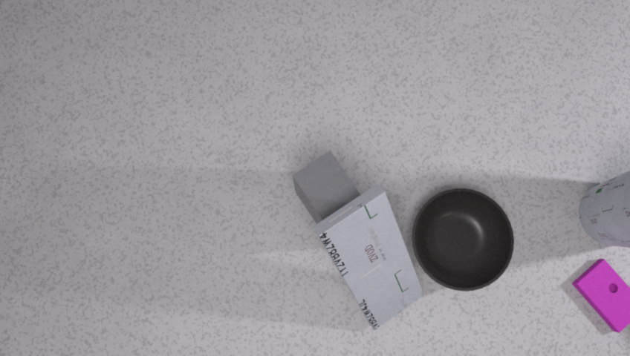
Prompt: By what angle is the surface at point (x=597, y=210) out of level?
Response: 85°

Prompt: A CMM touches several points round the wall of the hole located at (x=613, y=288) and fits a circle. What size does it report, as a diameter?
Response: 1 cm

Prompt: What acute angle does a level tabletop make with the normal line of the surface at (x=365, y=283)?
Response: 37°

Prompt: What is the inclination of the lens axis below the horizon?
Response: 81°

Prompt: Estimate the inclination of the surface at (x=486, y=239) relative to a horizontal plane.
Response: 33°

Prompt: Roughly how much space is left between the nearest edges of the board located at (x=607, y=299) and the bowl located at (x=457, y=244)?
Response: 8 cm

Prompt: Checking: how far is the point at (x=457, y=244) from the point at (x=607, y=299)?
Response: 16 cm

